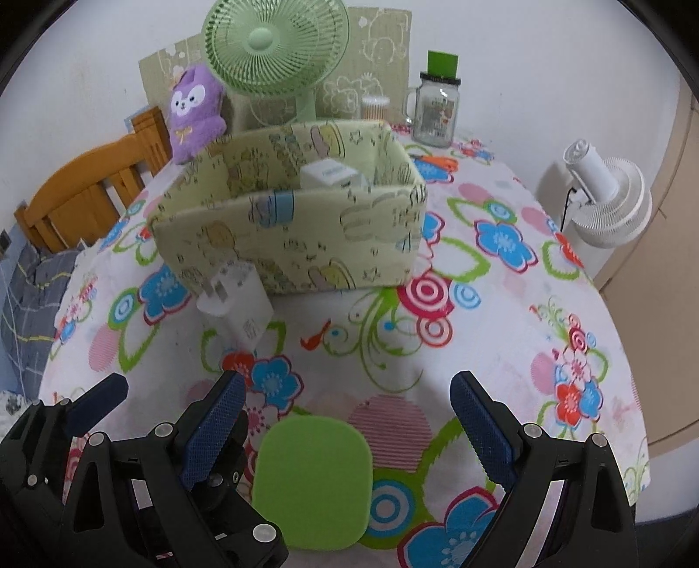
Estimate how far from the lens the spot at pixel (x=317, y=204) is. (in centimeters) Just the number.
14.9
How far does the spot at pixel (x=317, y=204) sit from the spot at pixel (x=241, y=149), in centimeters? Just the number.
17.4
how far away is the spot at pixel (x=241, y=149) from the camera in this shot
(in centimeters) Just the number.
24.4
Please report the distance between the lens and the spot at pixel (x=316, y=179). (in centimeters) Just the number.
22.1
Tell me the distance from the viewpoint to the spot at pixel (x=326, y=81). (in centimeters) Just the number.
42.1
What is the true 3D distance from the spot at pixel (x=316, y=179) to the spot at pixel (x=549, y=379), in centimeters? Just the number.
26.5
What's the spatial distance between the spot at pixel (x=241, y=181) and the spot at pixel (x=326, y=81), in centimeters? Just the number.
35.5
